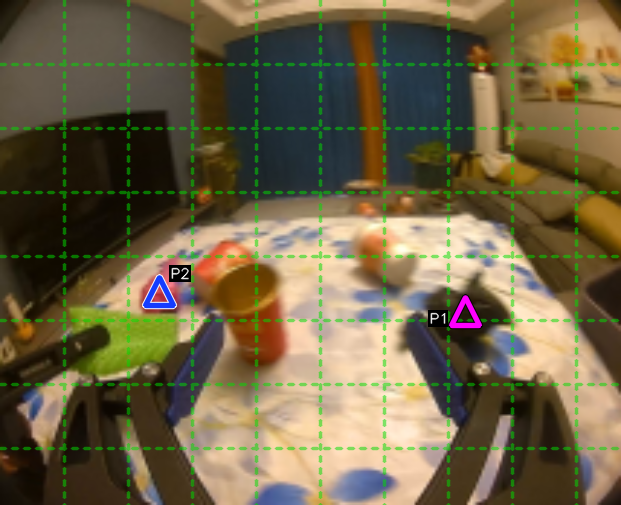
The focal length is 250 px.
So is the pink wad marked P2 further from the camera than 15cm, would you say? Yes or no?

Yes.

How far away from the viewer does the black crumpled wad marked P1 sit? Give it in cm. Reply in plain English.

That's 20.2cm.

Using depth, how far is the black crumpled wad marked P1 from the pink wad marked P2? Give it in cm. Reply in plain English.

My estimate is 36.5cm.

